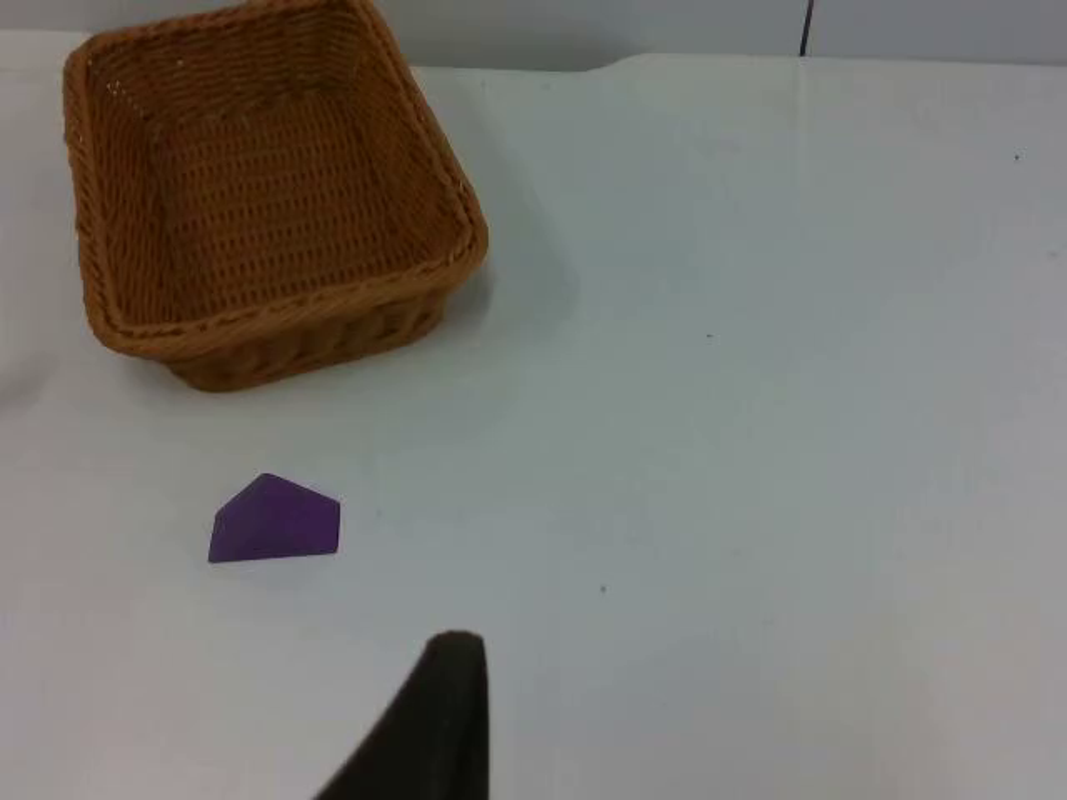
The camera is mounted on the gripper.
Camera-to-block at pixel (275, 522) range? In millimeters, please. 475 millimetres.
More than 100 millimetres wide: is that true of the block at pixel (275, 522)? Nope.
